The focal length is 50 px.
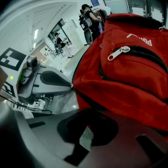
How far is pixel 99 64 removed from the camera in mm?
125

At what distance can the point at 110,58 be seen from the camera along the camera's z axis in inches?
3.50

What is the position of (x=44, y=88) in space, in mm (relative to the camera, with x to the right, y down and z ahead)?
(-85, 9, 92)

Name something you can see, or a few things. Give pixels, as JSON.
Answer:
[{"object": "bag", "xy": [136, 82]}]

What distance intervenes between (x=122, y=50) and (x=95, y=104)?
5.01 inches

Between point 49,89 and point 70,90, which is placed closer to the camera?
point 49,89

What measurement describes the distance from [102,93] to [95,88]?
17mm

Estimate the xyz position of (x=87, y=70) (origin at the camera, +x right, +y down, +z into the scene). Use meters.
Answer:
(0.011, -0.040, 0.141)

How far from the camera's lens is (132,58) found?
5.7 cm

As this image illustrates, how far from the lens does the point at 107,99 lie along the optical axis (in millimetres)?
87

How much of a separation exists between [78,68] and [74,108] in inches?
4.56

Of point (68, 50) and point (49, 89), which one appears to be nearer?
point (49, 89)

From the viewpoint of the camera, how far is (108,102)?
8.8 cm

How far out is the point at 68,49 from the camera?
103.80 inches

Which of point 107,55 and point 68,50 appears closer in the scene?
point 107,55

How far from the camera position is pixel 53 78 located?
0.129m

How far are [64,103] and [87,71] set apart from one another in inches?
5.11

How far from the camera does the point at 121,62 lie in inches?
2.90
